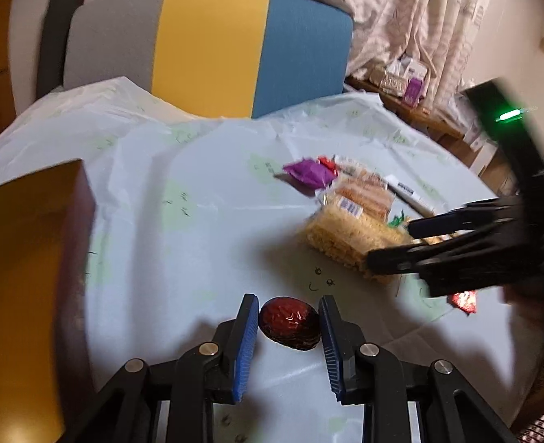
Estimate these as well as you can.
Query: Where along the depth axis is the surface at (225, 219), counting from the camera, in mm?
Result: 233
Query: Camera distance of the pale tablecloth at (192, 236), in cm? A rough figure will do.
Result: 20
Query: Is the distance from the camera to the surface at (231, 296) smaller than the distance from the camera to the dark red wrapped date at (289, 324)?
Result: Nope
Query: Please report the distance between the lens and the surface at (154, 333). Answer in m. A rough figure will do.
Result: 0.14
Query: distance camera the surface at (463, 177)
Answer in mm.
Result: 508
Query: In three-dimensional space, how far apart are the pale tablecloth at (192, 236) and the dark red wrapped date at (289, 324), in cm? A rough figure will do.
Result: 13
